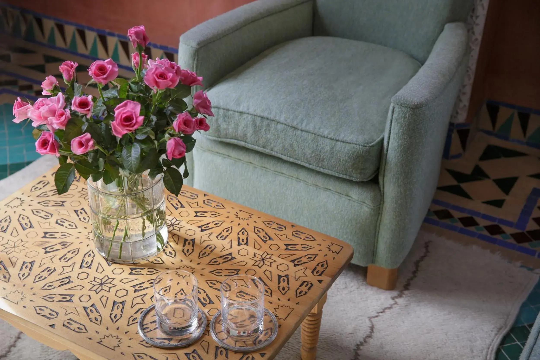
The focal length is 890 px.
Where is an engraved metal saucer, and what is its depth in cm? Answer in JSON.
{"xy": [242, 340], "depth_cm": 150.3}
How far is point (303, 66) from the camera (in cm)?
221.4
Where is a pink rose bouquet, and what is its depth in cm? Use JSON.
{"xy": [120, 120], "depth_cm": 144.3}
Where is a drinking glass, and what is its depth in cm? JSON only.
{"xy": [176, 302], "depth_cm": 152.5}
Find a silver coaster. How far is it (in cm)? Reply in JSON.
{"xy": [164, 338], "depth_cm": 150.5}
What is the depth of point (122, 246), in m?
1.660
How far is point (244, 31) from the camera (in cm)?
226.8
